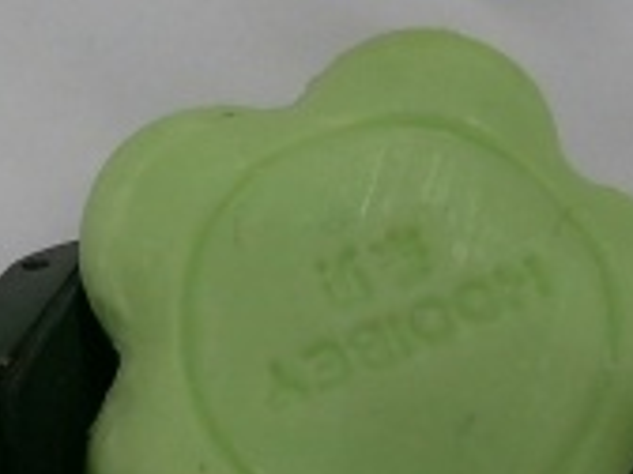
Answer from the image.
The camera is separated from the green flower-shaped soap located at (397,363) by 7.1 cm.
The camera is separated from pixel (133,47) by 11.9 cm.
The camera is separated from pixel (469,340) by 7.1 cm.
